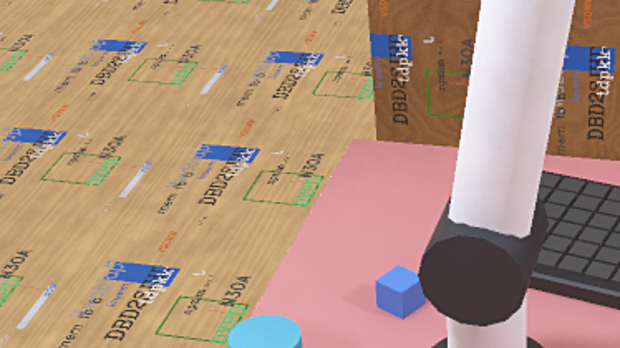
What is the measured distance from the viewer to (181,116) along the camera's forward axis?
2829mm

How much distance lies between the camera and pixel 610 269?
97.8 centimetres

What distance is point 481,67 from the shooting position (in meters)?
0.754

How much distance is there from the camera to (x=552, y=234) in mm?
1022

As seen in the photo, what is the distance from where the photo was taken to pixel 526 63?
2.429ft

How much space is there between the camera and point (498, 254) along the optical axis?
792mm

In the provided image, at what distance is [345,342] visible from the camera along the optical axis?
0.961m
